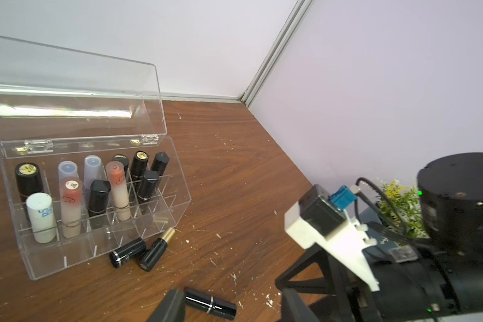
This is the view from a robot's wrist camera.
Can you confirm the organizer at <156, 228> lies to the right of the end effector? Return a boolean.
False
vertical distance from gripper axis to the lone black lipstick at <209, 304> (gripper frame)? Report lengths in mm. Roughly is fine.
Down by 183 millimetres.
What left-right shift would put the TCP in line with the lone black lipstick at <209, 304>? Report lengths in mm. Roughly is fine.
Left by 27 millimetres.
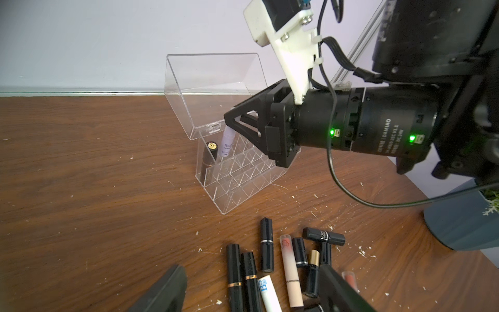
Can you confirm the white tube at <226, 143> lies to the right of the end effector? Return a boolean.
False
